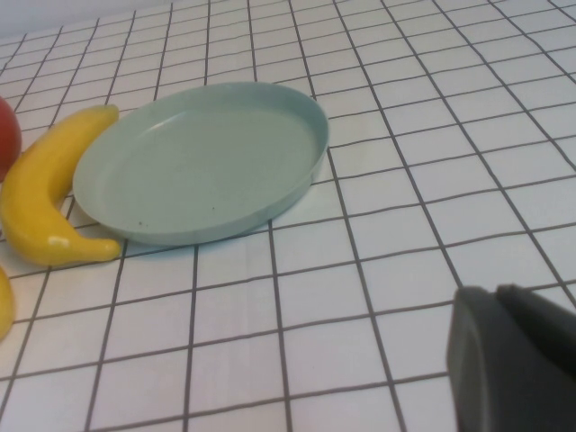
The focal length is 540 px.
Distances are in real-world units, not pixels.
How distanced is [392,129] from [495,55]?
142 millimetres

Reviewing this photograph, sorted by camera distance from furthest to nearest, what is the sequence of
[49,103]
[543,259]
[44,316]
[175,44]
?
[175,44] → [49,103] → [44,316] → [543,259]

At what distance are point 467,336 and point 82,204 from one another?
0.325m

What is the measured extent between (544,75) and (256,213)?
0.275 metres

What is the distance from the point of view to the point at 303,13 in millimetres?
630

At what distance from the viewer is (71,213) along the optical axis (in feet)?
1.321

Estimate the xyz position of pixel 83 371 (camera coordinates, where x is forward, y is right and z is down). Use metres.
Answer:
(0.292, -0.108, 0.076)

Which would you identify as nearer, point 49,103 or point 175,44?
point 49,103

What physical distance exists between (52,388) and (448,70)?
0.391 m

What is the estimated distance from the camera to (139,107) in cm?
46.8

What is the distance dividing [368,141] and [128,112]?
9.34 inches

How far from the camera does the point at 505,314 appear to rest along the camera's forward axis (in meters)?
0.101

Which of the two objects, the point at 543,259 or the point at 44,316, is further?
the point at 44,316

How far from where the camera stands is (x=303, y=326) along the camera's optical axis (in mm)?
290

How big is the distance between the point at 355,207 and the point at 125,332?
0.161m

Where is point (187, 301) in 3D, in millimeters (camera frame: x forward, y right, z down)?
(318, -57, 43)

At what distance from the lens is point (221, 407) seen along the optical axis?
10.31 inches

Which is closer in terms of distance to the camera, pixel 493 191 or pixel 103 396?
pixel 103 396

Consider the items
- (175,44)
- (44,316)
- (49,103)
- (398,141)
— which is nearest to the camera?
(44,316)

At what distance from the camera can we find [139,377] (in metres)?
0.283

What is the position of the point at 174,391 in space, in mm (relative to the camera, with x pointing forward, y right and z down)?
(273, -56, 82)

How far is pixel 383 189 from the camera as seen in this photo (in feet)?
1.204

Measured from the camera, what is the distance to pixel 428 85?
1.518ft
